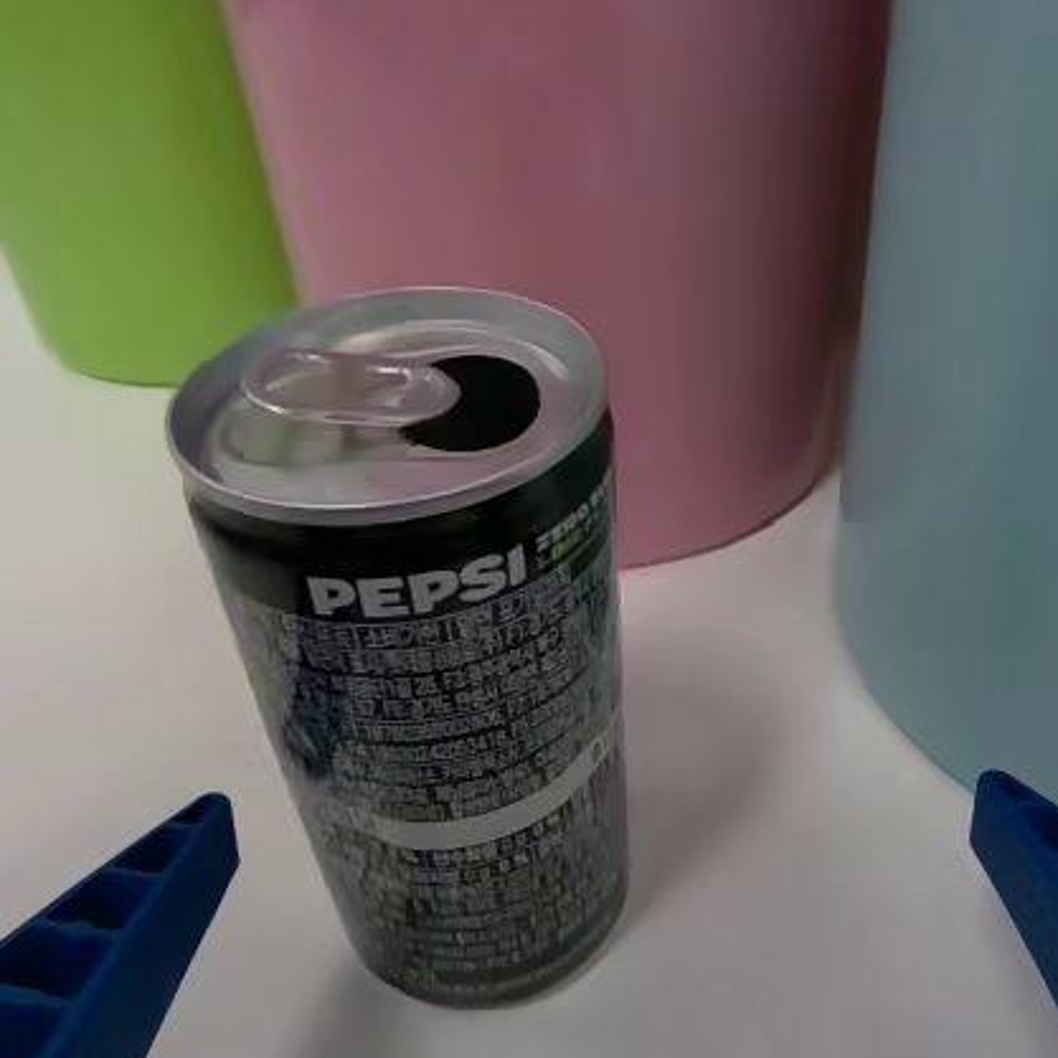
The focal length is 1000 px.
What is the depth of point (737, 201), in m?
0.200
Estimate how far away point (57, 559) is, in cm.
26.7
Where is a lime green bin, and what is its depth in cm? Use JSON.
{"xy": [133, 194], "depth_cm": 29.4}
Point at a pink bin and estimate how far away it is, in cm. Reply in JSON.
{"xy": [635, 29], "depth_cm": 17.4}
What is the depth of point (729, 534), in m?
0.257
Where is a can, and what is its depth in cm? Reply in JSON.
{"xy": [412, 559], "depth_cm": 10.4}
